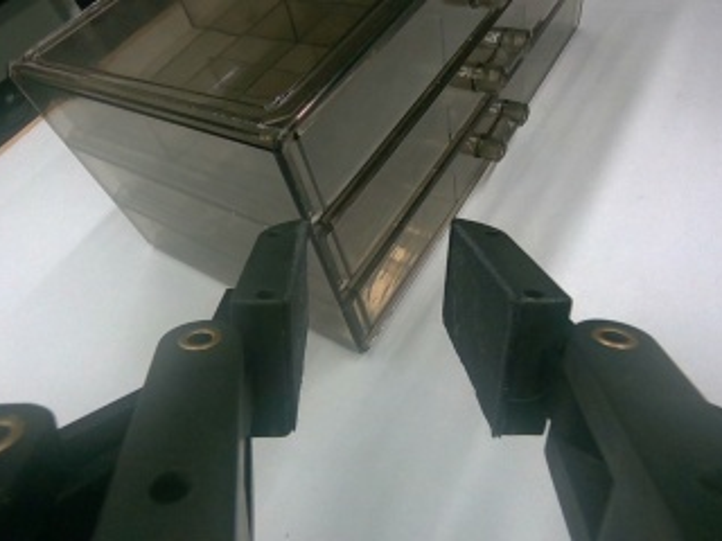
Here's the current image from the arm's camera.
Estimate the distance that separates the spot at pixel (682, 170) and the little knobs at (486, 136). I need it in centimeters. approximately 8.5 cm
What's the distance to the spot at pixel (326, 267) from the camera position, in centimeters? approximately 14.6 cm
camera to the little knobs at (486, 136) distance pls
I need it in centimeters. approximately 21.4 cm
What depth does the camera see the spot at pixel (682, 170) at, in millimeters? approximately 213 mm
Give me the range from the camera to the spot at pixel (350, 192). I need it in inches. approximately 5.6 in
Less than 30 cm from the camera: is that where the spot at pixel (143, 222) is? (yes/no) yes
